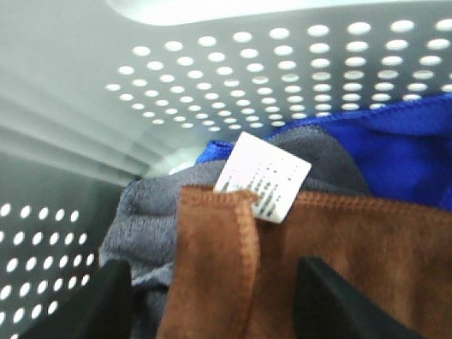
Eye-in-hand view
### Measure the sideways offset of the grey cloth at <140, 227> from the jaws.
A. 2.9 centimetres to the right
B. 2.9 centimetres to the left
B

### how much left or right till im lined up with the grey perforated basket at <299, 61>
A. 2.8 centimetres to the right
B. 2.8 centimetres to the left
A

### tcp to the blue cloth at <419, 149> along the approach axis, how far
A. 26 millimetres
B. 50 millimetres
B

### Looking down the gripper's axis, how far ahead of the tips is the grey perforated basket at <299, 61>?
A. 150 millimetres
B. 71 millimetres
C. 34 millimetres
C

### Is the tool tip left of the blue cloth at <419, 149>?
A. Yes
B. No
A

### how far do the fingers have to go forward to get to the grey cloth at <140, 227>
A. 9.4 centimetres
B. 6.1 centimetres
B

